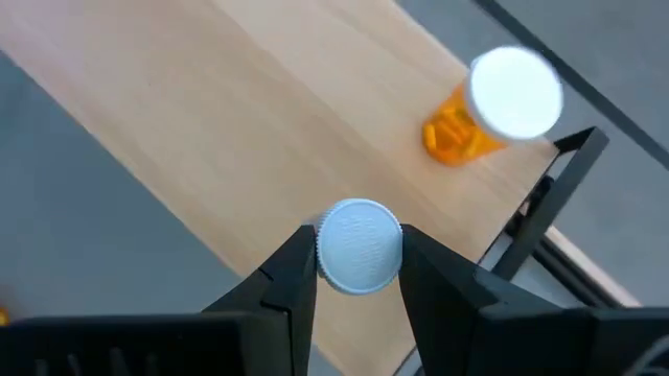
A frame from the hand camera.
A string stretched from the surface at [416, 207] to the surface at [524, 164] would measure 8 centimetres.
The range from the camera to the surface at [644, 87] is 146 centimetres.
In camera coordinates, the surface at [416, 207] has a depth of 20 centimetres.
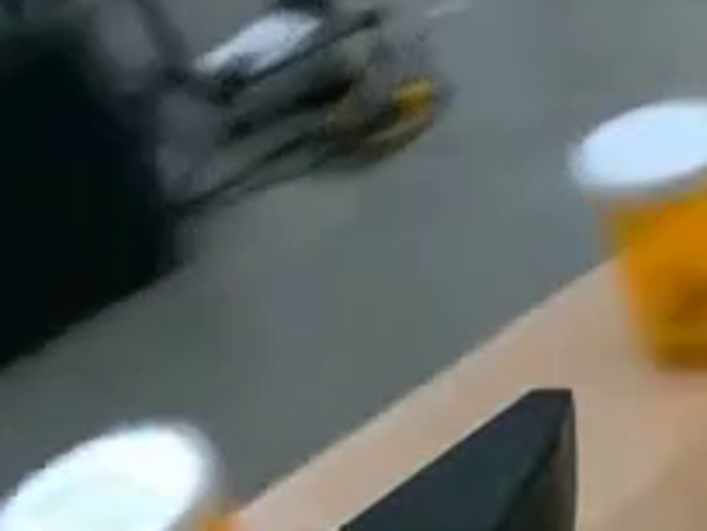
A string stretched from the surface at [299, 373] to the surface at [490, 435] would measure 211 centimetres.
The range from the camera to the surface at [382, 137] is 298 centimetres.
In camera coordinates, the surface at [507, 182] has a depth of 255 centimetres.
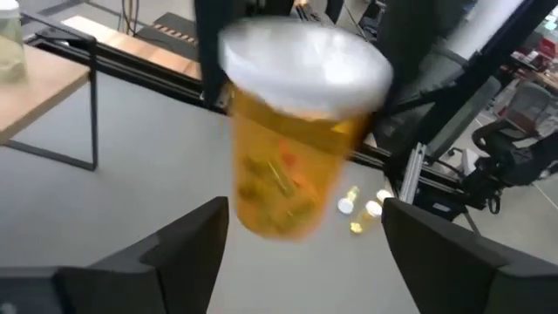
A string stretched from the surface at [329, 44] to the surface at [16, 133] would measure 25 centimetres.
The range from the camera to the surface at [346, 195] is 52 centimetres.
In camera coordinates, the surface at [16, 133] has a depth of 21 centimetres.
